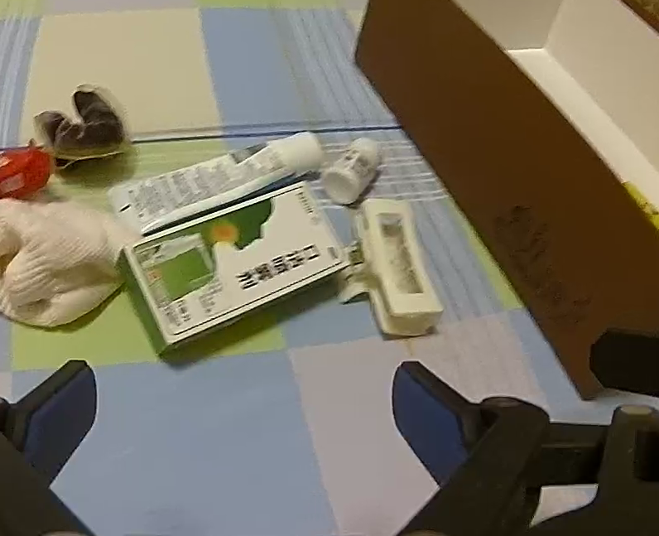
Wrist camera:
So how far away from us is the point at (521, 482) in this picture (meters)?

roughly 0.081 m

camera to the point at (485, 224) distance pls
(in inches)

roughly 16.0 in

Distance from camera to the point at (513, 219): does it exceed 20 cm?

yes

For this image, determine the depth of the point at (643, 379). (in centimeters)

roughly 16.7 cm

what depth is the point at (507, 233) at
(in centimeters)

roughly 38.7 cm

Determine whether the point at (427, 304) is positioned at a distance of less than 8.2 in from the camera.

no

